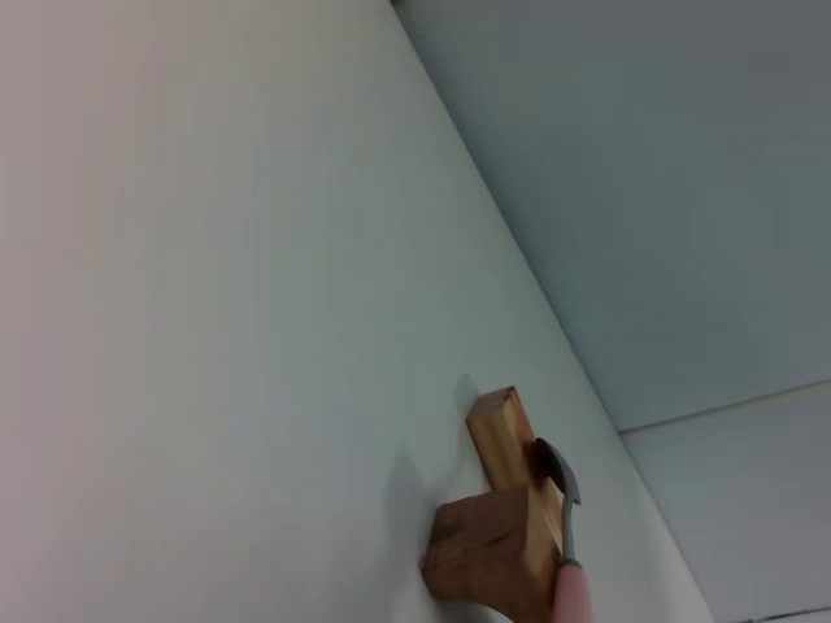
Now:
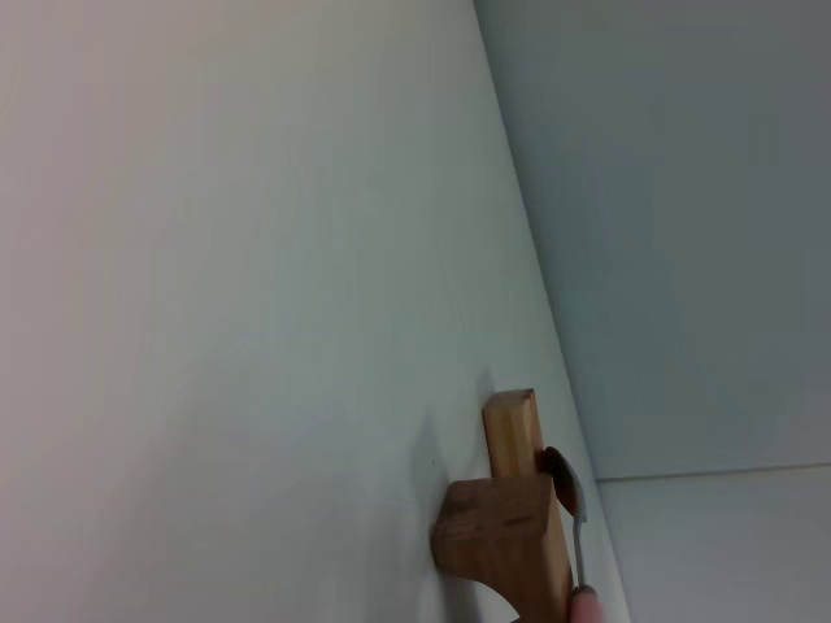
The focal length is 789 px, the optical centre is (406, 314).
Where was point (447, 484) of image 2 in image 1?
[434, 509]
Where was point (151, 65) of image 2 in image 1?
[32, 248]
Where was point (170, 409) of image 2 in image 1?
[108, 563]
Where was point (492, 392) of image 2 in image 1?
[476, 395]
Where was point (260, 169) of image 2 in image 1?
[169, 293]
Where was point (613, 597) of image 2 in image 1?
[655, 541]
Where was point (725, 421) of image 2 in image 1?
[730, 354]
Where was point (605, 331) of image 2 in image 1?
[595, 291]
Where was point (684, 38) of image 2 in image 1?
out of view
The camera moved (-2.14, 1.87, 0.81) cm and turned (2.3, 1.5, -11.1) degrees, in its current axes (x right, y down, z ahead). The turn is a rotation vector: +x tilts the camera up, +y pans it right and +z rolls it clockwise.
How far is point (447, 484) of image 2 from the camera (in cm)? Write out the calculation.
In image 1: (434, 509)
Lens distortion: small
Without the rotation = (434, 509) rotated by (-2.3, -1.5, 11.1) degrees = (372, 543)
Disparity in x = 372 - 447 = -75 px
Pixels from centre = 372 - 406 = -34 px
Depth = (focal length * move right - pixels from centre * move ahead) / disparity = (789 * (-2.14) - (-34) * 0.81) / (-75) = (-1688.46 - (-27.54)) / (-75) = -1660.92 / (-75) = 22.1 cm
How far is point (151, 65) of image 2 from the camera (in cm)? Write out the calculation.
In image 1: (32, 248)
Lens distortion: small
Without the rotation = (32, 248) rotated by (-2.3, -1.5, 11.1) degrees = (25, 206)
Disparity in y = 206 - 65 = 141 px
Pixels from centre = 206 - 314 = -108 px
Depth = (focal length * move down - pixels from centre * move ahead) / disparity = (789 * 1.87 - (-108) * 0.81) / 141 = (1475.43 - (-87.48)) / 141 = 1562.91 / 141 = 11.1 cm
